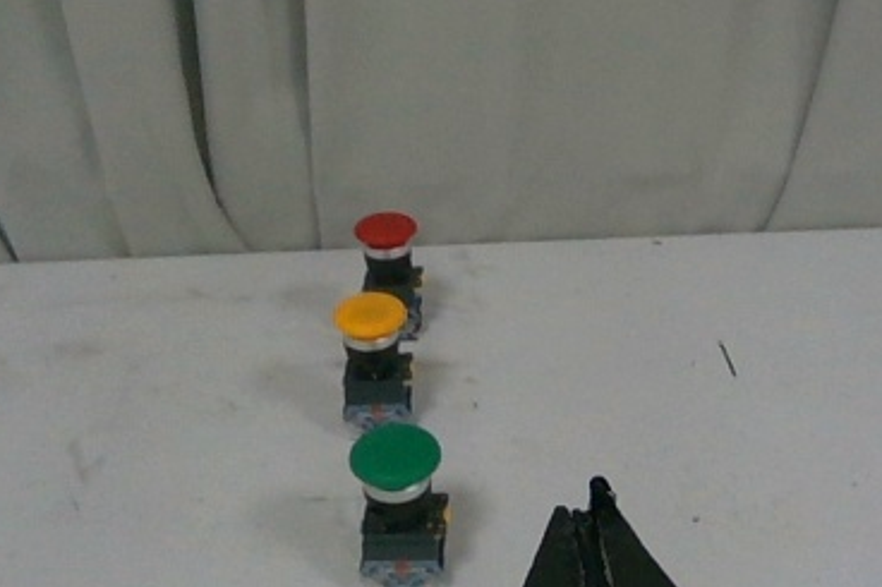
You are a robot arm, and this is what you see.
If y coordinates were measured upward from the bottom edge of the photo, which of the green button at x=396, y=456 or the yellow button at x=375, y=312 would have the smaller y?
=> the green button
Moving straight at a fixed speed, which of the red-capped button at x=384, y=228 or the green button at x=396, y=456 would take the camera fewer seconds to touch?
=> the green button
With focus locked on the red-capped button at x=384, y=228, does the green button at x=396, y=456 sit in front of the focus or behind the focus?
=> in front of the focus
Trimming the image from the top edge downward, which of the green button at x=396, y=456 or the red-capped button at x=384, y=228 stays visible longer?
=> the green button
